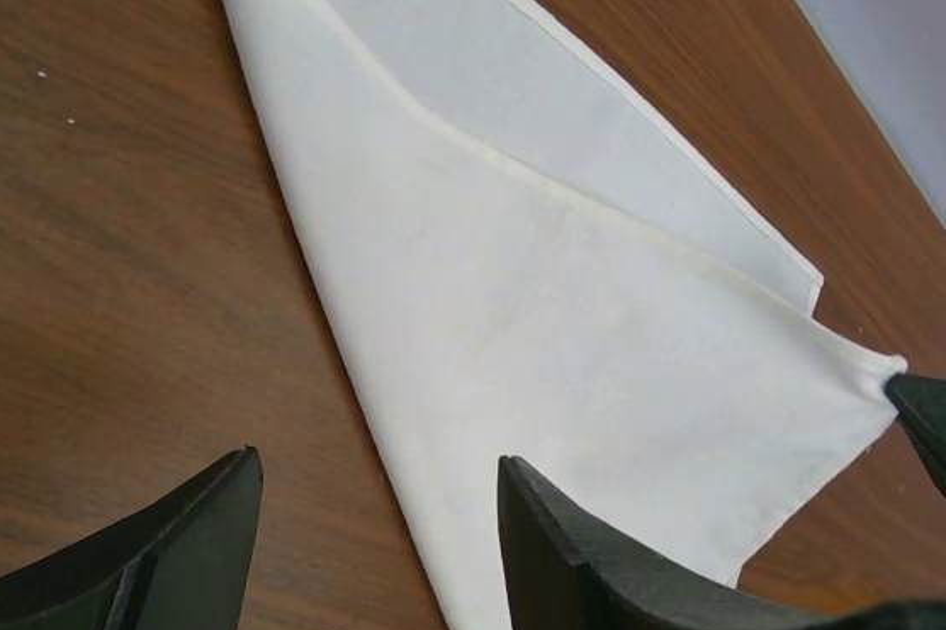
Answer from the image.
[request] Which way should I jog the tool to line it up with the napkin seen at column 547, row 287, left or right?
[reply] Right.
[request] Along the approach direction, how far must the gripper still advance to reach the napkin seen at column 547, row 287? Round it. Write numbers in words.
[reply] Eighteen centimetres.
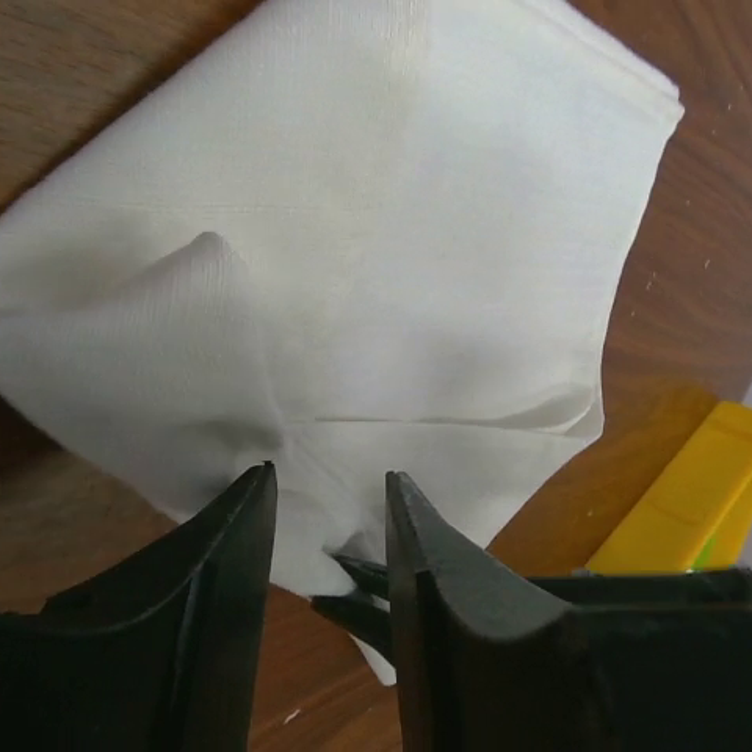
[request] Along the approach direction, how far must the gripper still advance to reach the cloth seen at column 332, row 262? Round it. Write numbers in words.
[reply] Six centimetres.
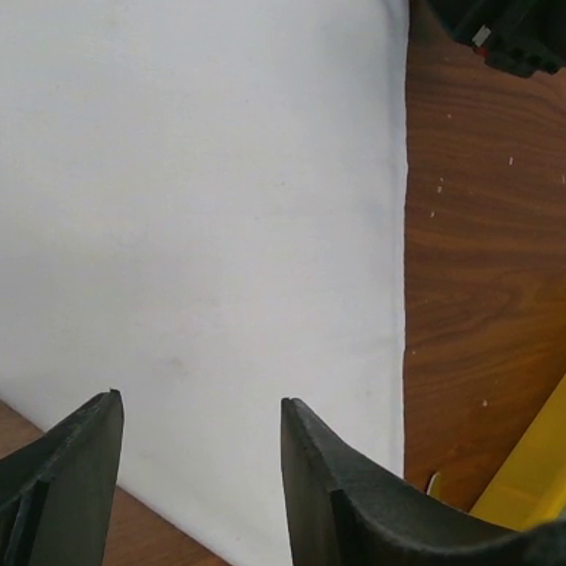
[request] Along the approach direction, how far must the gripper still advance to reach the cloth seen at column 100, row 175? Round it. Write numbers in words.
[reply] Fourteen centimetres.
